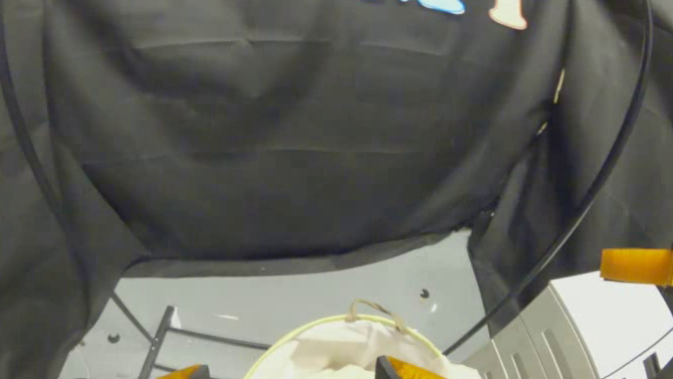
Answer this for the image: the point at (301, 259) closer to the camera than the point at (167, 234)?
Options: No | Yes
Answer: No
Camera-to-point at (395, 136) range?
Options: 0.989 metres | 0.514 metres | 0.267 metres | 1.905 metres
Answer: 0.989 metres
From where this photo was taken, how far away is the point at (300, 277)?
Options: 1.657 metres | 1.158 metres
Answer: 1.158 metres
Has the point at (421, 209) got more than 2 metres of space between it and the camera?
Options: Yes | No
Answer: No
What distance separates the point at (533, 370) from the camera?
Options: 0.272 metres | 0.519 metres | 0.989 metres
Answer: 0.519 metres
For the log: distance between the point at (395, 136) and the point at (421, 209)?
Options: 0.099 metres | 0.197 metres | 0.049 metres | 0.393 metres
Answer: 0.393 metres
